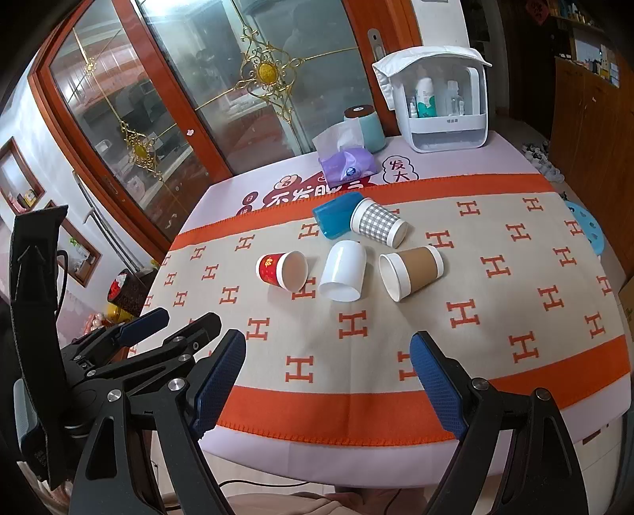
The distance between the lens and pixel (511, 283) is 13 in.
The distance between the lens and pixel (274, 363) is 15 in.
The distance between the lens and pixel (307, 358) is 15 in.
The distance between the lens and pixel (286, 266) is 16 in.
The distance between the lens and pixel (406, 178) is 22 in.
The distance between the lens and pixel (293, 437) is 12 in.
